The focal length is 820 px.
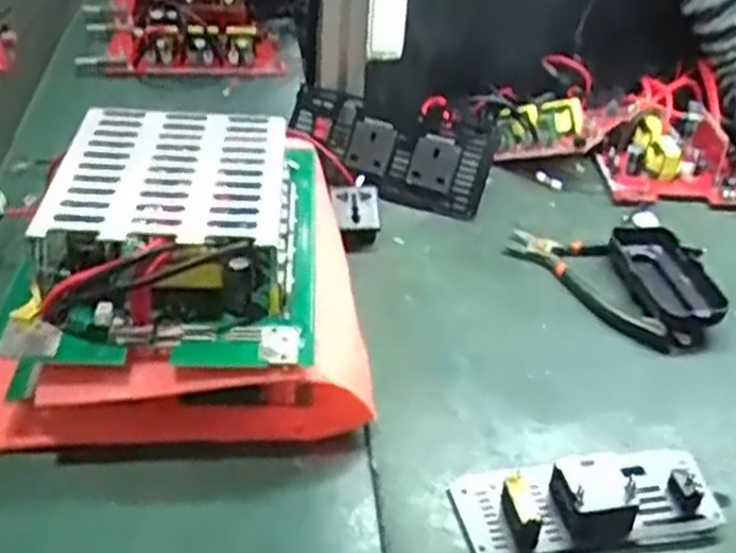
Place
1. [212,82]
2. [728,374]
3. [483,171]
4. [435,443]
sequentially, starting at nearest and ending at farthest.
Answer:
1. [435,443]
2. [728,374]
3. [483,171]
4. [212,82]

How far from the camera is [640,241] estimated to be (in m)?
0.655

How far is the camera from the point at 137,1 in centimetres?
101.1

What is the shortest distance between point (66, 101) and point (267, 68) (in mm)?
238

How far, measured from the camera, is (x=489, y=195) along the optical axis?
2.379ft

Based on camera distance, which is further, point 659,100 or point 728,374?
point 659,100

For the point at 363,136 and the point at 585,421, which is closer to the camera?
the point at 585,421

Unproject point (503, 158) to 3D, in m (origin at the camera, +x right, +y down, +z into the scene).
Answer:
(0.127, -0.109, 0.764)

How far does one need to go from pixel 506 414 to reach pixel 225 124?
0.879 ft

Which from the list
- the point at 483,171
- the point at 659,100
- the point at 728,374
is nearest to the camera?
the point at 728,374

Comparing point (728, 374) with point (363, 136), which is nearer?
point (728, 374)

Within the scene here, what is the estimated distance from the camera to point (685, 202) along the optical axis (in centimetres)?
73.8

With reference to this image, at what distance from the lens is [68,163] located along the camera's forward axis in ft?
1.652

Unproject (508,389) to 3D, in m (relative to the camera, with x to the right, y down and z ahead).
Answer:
(0.092, 0.074, 0.538)

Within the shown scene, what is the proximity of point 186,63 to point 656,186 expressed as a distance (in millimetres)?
507

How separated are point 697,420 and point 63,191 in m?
0.414

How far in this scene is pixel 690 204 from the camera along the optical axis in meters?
0.733

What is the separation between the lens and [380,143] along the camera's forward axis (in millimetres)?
704

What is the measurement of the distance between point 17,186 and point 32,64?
248mm

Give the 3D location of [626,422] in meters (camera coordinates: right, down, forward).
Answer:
(0.163, 0.092, 0.520)

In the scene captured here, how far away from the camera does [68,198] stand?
0.473m

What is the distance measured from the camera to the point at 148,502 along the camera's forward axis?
43.8 centimetres

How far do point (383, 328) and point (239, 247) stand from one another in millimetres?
136
